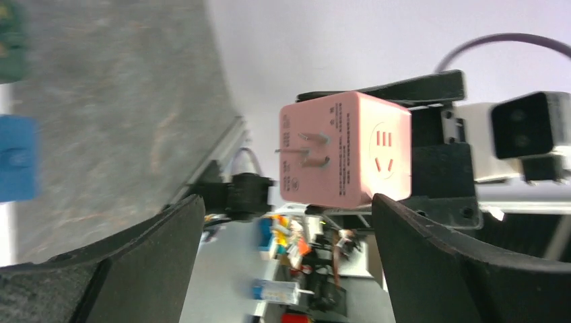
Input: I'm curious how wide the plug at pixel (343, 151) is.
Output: Around 78 mm, I'd say.
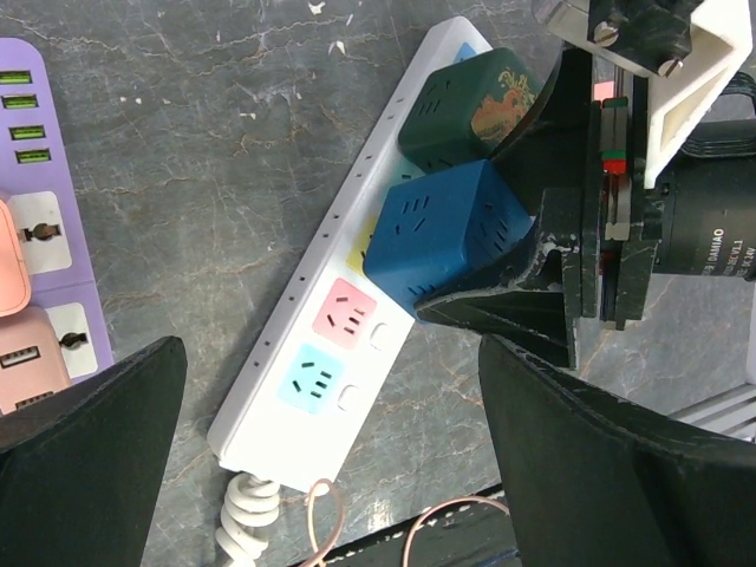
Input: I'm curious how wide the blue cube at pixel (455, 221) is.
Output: Around 80 mm, I'd say.
